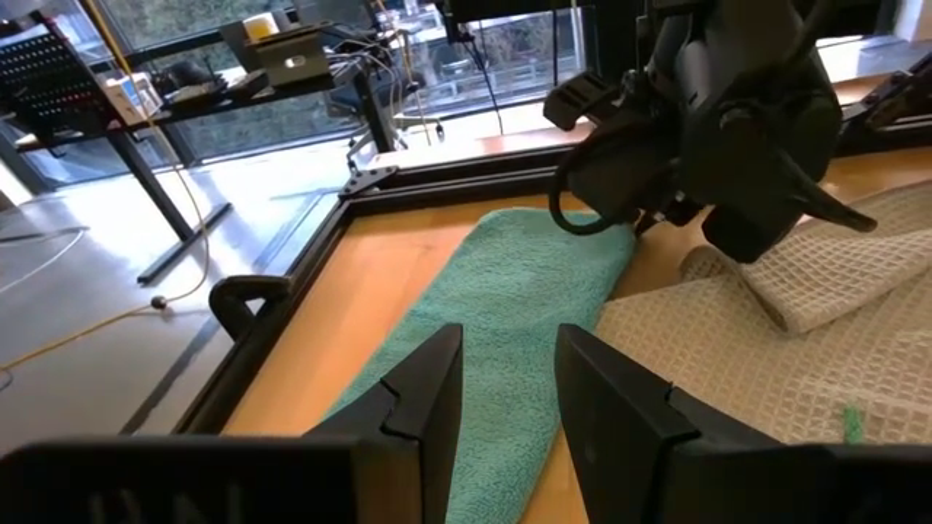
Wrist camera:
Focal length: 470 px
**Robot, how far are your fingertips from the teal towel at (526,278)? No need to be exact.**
28 cm

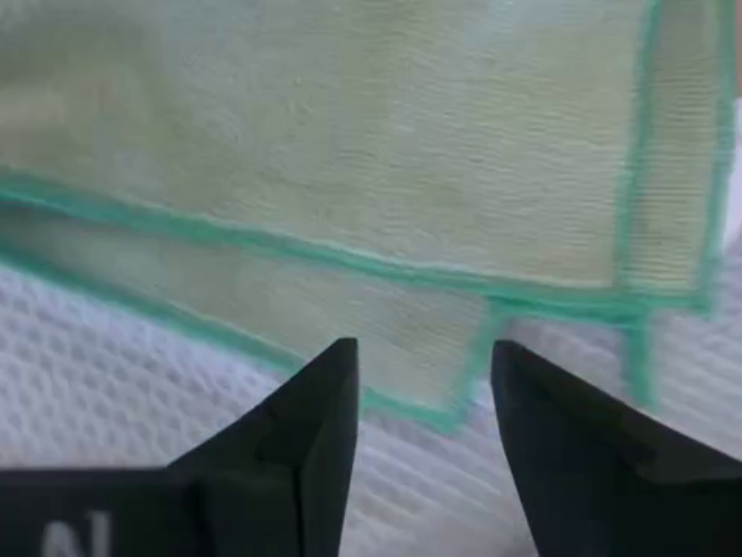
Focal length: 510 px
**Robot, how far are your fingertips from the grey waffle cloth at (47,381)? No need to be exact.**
13 cm

